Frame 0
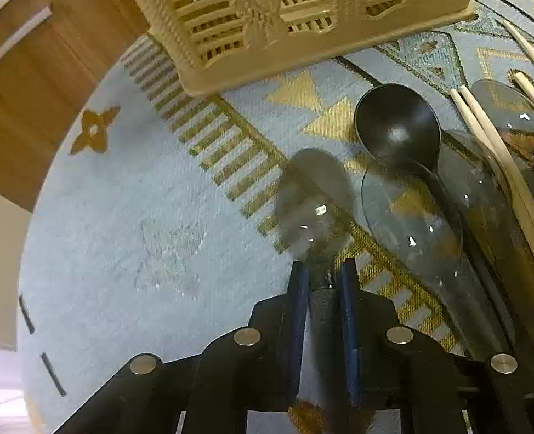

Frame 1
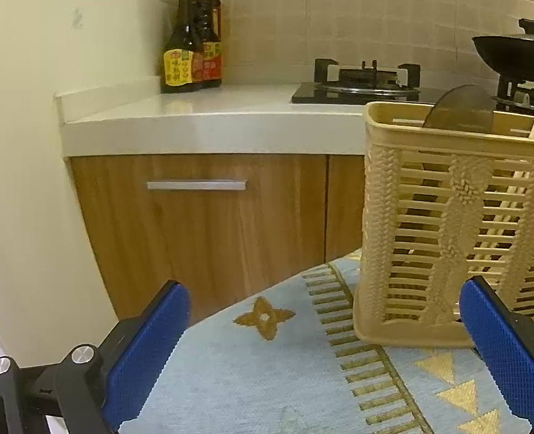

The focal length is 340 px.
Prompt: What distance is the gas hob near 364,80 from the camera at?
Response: 0.599 meters.

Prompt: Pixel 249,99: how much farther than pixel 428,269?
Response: 0.368 meters.

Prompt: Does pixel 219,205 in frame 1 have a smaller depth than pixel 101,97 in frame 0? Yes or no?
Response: No.

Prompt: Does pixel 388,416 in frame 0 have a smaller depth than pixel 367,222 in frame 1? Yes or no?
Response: Yes.

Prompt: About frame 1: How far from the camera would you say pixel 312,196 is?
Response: 0.436 meters.

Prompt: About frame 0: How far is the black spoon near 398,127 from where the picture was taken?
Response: 0.125 meters.

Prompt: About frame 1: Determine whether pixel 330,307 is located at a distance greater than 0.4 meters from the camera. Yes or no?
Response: No.

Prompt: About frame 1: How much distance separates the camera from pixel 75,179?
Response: 0.474 meters.

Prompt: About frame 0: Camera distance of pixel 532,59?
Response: 0.136 meters.

